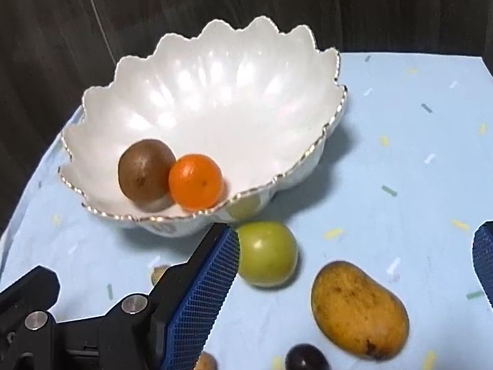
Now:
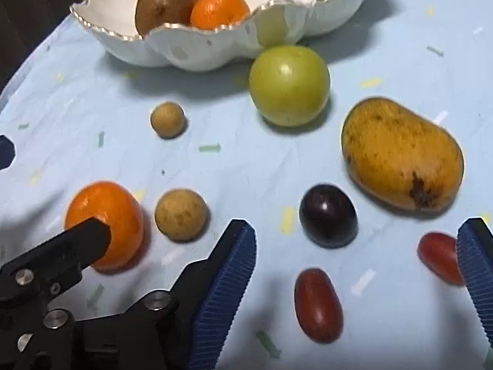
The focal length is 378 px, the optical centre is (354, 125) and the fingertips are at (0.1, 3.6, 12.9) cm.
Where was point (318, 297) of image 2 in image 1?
out of view
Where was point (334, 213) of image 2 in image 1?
[311, 368]
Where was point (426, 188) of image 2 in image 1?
[377, 349]
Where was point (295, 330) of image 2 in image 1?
out of view
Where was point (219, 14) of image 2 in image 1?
[195, 179]
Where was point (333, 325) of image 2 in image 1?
out of view
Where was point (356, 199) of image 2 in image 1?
[328, 349]
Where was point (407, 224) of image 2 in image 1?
[369, 364]
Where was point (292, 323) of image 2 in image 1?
out of view
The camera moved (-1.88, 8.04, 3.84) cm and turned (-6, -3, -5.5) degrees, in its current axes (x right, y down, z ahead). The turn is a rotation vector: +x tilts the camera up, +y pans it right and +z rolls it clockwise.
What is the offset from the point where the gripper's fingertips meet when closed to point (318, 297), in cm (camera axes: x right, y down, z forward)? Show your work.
Match in image 1: out of view, so can't triangulate
Estimated depth ~ 14.0 cm
Right of the camera ~ -1.4 cm
Down from the camera ~ 6.9 cm
From the fingertips = (right, down, depth) - fingertips = (-1.4, 6.9, 14.0) - (0.1, 3.6, 12.9) = (-1.5, 3.3, 1.1) cm
Would the fingertips close on that exact spot? no
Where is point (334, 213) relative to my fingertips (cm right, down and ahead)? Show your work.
Match in image 1: (311, 368)
Lens distortion: too large to triangulate
Estimated depth ~ 16.2 cm
Right of the camera = (x - centre x) * depth / focal length = (334 - 354) * 16.2 / 378 = -0.9 cm
Down from the camera = (y - centre y) * depth / focal length = (213 - 125) * 16.2 / 378 = 3.8 cm
From the fingertips = (right, down, depth) - fingertips = (-0.9, 3.8, 16.2) - (0.1, 3.6, 12.9) = (-1.0, 0.2, 3.3) cm
Would the fingertips close on that exact spot? no
